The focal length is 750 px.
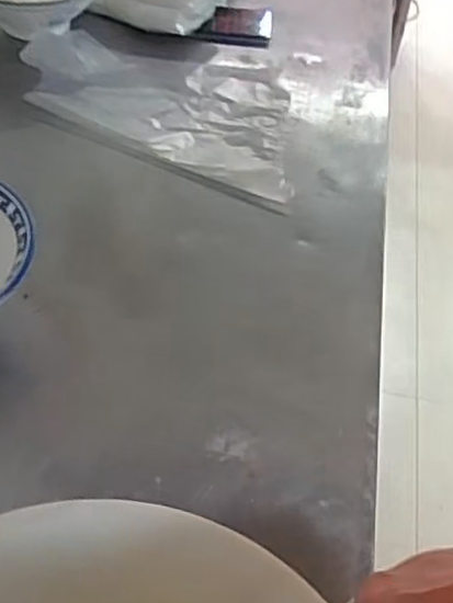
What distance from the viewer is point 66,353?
2.089 ft

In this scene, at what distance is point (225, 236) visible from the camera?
0.75m

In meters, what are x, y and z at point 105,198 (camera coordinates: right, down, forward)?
(-0.119, -0.100, 0.748)

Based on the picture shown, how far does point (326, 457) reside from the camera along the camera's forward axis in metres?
0.58

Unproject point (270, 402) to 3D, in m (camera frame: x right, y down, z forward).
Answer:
(0.037, 0.084, 0.616)

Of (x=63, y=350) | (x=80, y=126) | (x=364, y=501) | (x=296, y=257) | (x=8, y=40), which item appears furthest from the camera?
(x=8, y=40)

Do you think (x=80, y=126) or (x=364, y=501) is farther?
(x=80, y=126)

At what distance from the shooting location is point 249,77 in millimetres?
947

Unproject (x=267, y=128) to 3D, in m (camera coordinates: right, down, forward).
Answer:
(0.045, -0.192, 0.873)

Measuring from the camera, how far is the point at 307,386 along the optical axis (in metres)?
0.64

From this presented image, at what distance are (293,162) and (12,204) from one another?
0.32m

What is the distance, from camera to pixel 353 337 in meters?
0.67

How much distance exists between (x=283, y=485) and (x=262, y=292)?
0.21m

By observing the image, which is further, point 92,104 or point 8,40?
point 8,40

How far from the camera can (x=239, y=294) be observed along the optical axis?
702mm

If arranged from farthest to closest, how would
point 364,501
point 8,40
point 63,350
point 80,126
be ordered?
point 8,40
point 80,126
point 63,350
point 364,501

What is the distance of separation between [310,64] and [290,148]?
7.36 inches

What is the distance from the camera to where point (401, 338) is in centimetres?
187.8

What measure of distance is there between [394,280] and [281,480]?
1.44 metres

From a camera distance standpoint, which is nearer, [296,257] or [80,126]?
[296,257]

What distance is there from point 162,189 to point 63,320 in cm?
19.5

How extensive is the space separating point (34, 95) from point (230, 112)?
222 millimetres

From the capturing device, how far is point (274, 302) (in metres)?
0.70
